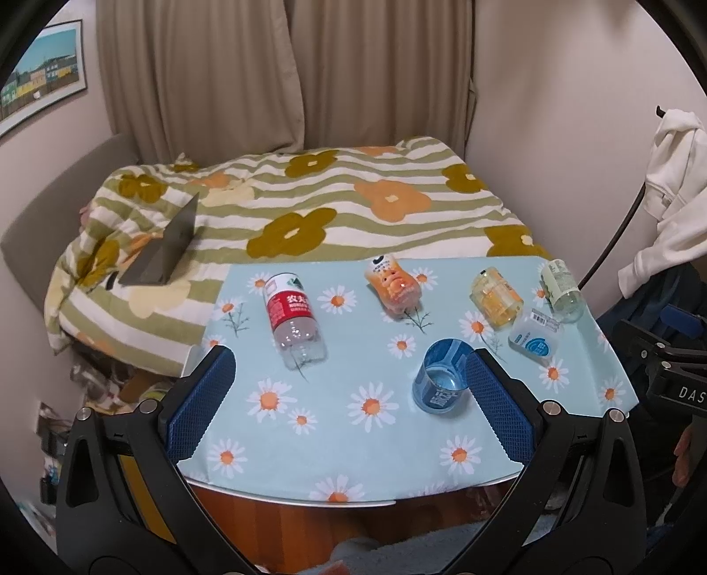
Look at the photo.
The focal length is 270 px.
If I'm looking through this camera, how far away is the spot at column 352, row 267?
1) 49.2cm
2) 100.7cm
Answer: 1
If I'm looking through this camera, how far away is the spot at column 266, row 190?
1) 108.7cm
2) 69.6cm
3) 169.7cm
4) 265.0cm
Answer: 1
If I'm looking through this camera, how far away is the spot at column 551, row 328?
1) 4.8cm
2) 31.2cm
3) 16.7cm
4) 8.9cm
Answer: 2
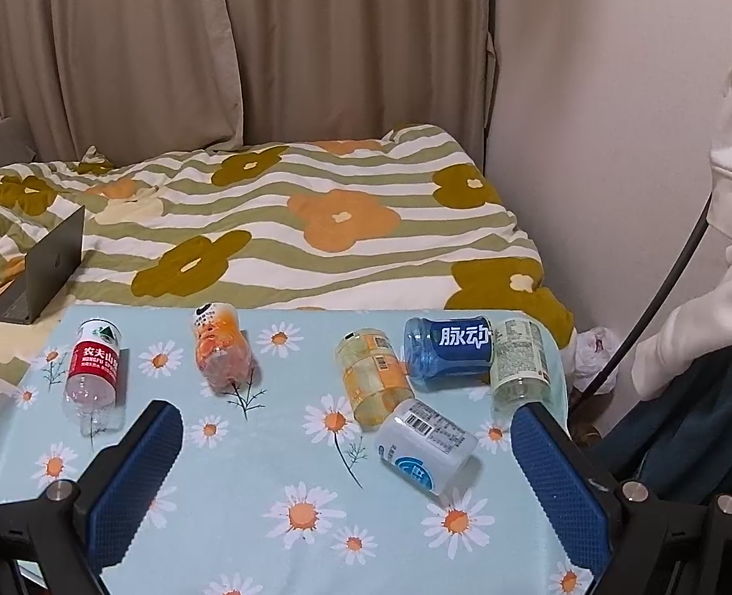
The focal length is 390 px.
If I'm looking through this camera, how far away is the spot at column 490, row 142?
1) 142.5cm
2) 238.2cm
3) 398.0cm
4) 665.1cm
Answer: 1
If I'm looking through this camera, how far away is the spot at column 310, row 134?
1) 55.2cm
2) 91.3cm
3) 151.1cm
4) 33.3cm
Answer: 3
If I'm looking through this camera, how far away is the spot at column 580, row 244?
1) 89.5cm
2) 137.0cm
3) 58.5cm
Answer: 1
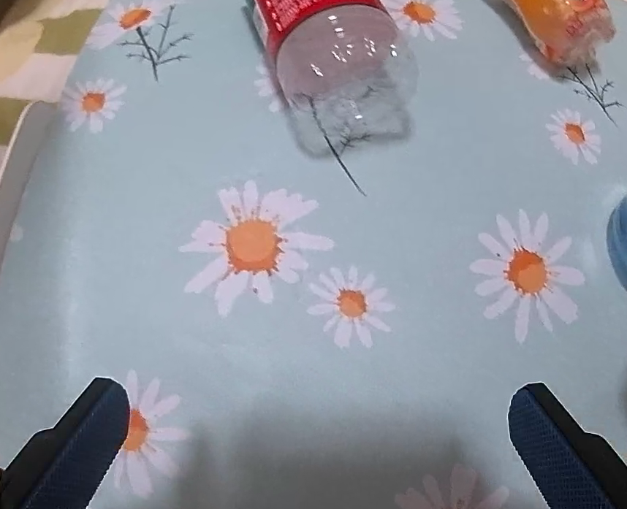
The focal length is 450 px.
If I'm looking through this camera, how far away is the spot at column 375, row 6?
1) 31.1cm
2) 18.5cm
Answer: 2
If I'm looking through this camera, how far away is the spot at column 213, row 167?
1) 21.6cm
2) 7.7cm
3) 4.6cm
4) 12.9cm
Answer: 1
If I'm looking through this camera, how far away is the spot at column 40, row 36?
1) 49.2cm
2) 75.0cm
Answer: 1
